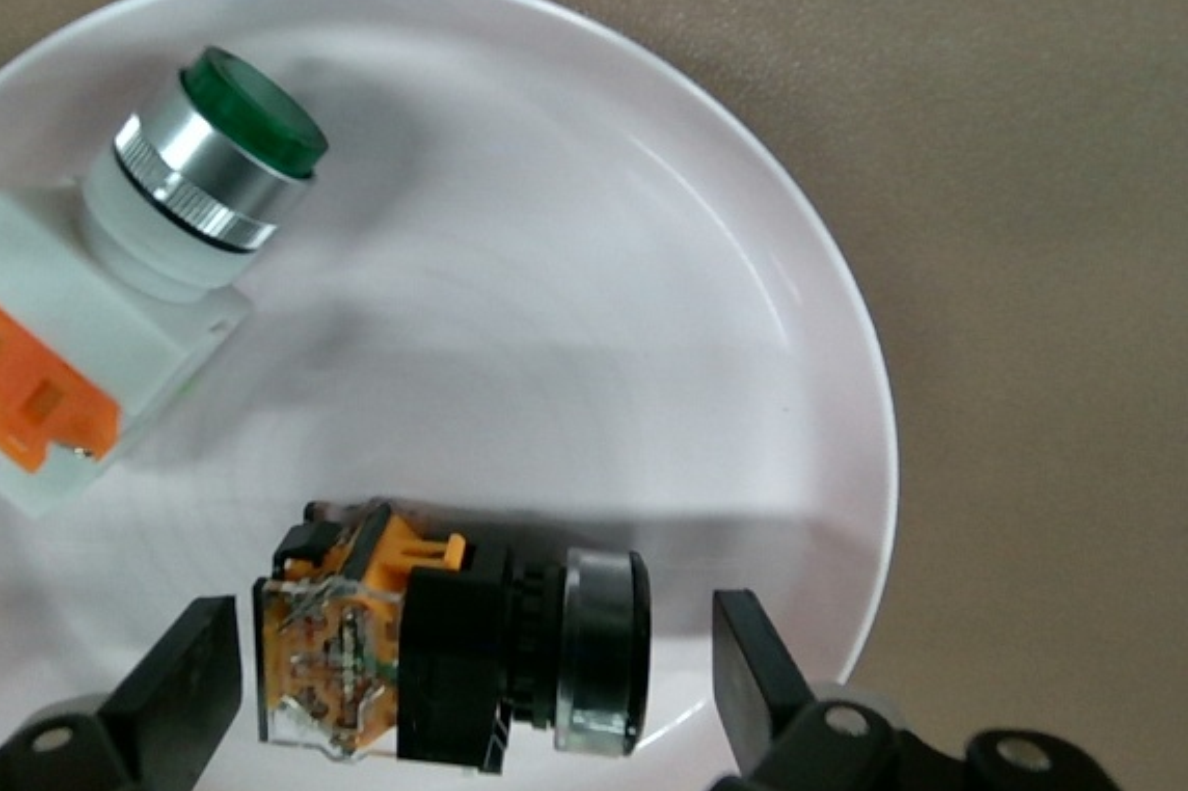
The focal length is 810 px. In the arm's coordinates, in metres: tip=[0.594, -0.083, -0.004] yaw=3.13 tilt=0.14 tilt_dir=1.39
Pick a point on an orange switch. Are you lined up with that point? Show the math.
Orange switch: at (451, 642)
Going straight down, the gripper lands at: (474, 606)
Gap right in the image ≈ -0.001 m
Gap up in the image ≈ 0.012 m (measured parallel to the ground, though from here the point appears below the landing spot)
Image right, in the arm's axes = (cos(yaw), sin(yaw)) = (cos(3.13), sin(3.13)) = (-1.000, 0.012)
Image up, in the arm's axes = (-sin(yaw), cos(yaw)) = (-0.012, -1.000)
Move = gap right × image right + gap up × image up = -0.001 × (-1.000, 0.012) + 0.012 × (-0.012, -1.000) = (0.001, -0.012) m
Target = tip + move = (0.594, -0.083) + (0.001, -0.012) = (0.595, -0.095) m
Distance to move = √(0.001² + (-0.012)²) = 0.012 m
Lined up (within 0.02 m)? 0.012 < 0.02, so yes
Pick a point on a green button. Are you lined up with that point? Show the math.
Green button: at (140, 273)
Going straight down, the gripper lands at: (474, 606)
Gap right in the image ≈ -0.046 m
Gap up in the image ≈ 0.075 m
Image right, in the arm's axes = (cos(yaw), sin(yaw)) = (cos(3.13), sin(3.13)) = (-1.000, 0.012)
Image up, in the arm's axes = (-sin(yaw), cos(yaw)) = (-0.012, -1.000)
Move = gap right × image right + gap up × image up = -0.046 × (-1.000, 0.012) + 0.075 × (-0.012, -1.000) = (0.045, -0.076) m
Target = tip + move = (0.594, -0.083) + (0.045, -0.076) = (0.639, -0.159) m
Distance to move = √(0.045² + (-0.076)²) = 0.088 m
Lined up (within 0.02 m)? 0.088 ≥ 0.02, so no
